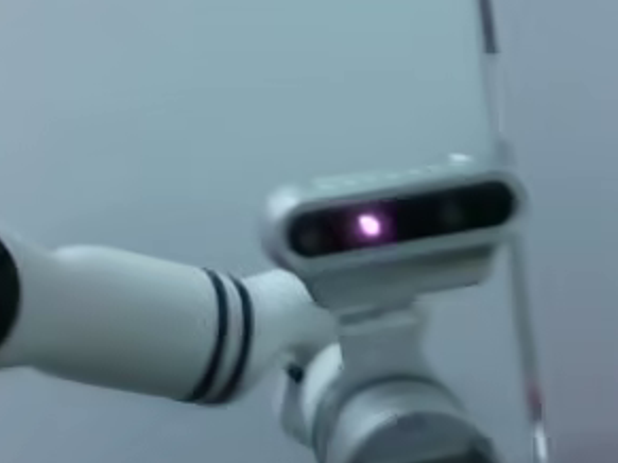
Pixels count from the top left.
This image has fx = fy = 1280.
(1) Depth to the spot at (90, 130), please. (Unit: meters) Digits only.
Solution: 0.778
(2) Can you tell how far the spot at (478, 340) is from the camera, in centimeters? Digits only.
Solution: 74.6
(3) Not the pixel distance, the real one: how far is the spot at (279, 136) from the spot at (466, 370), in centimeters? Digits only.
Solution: 17.6
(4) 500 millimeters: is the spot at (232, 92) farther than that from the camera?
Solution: Yes
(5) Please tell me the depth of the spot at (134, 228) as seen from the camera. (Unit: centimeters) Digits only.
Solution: 77.5
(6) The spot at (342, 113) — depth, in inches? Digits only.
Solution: 29.8
